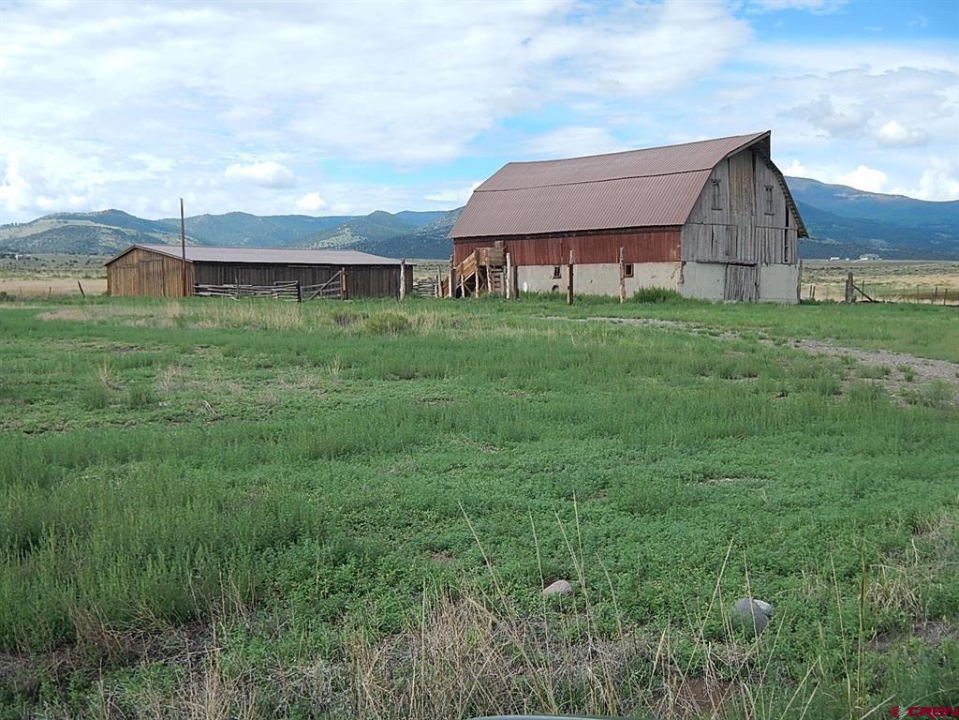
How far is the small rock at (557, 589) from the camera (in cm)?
735.0
